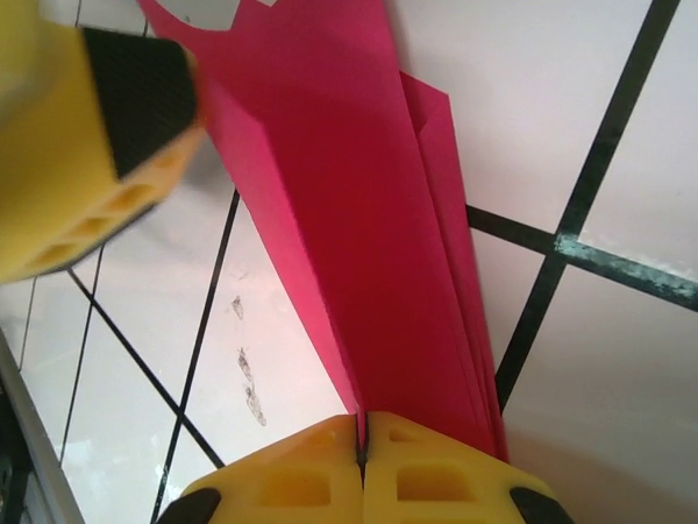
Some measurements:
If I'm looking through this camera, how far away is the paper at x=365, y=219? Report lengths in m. 0.103
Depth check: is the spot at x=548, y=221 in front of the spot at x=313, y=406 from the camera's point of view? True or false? True.
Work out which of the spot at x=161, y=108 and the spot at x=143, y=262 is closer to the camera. spot at x=161, y=108
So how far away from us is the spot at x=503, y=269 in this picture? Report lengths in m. 0.088
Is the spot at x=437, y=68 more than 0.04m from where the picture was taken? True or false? True.
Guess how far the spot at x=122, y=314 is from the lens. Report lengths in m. 0.203
